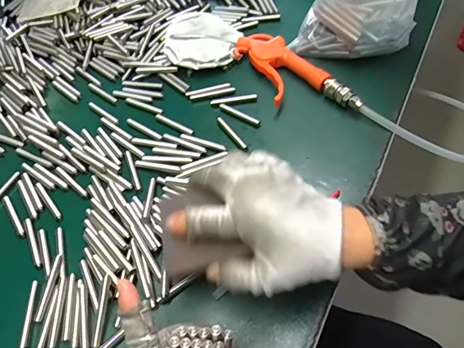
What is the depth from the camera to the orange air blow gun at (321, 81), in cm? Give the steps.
Edges: (255, 33), (355, 109)
Physical size across the view ≈ 15.9 cm
Size in the image = √((355 - 255)² + (109 - 33)²) = 126 px
Focal length ≈ 380 px
Distance = focal length × physical size / size in the image = 380 × 15.9 / 126 = 48.0 cm
